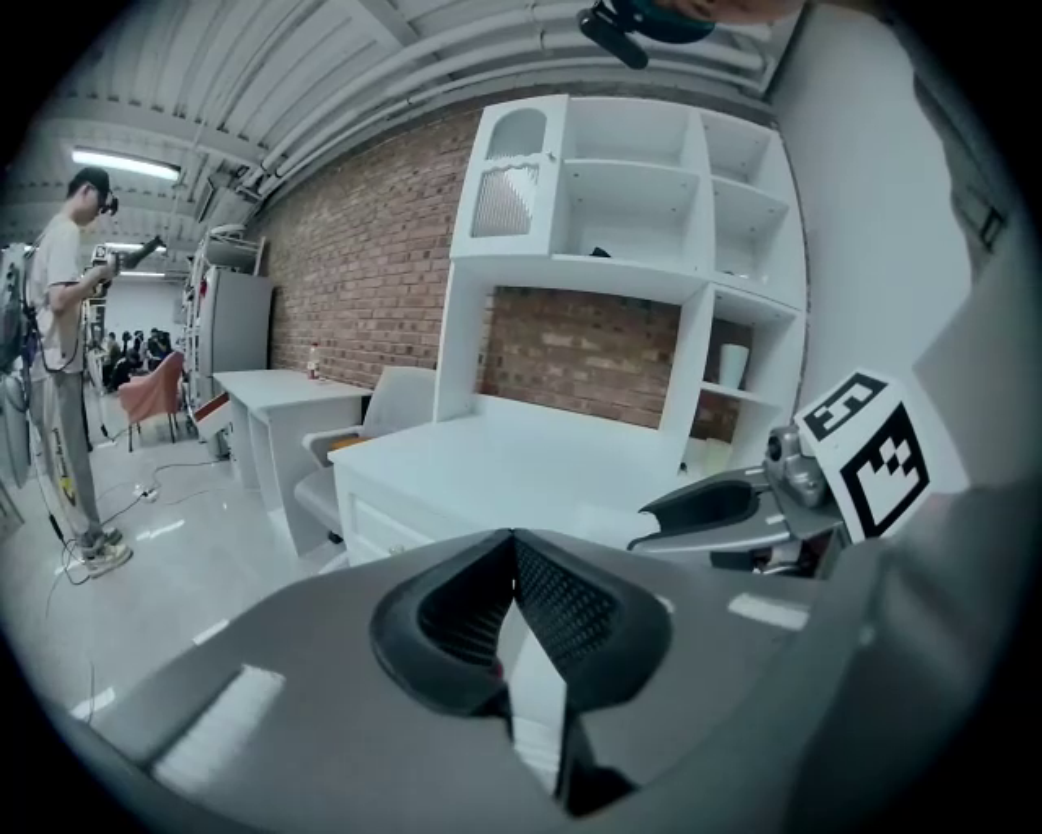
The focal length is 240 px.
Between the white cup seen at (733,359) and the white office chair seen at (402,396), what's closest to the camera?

white cup

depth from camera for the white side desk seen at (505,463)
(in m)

0.540

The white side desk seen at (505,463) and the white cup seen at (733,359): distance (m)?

0.667

